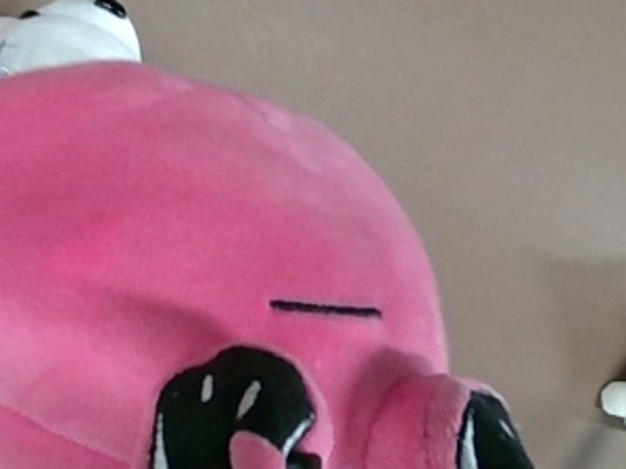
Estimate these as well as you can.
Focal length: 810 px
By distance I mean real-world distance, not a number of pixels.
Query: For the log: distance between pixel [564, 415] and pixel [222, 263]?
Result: 78.3 centimetres
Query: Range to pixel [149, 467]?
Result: 15.5 centimetres
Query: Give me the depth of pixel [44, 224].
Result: 20.0 centimetres
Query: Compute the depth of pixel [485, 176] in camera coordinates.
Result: 71.6 centimetres
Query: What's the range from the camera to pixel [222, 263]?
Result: 19.8 centimetres
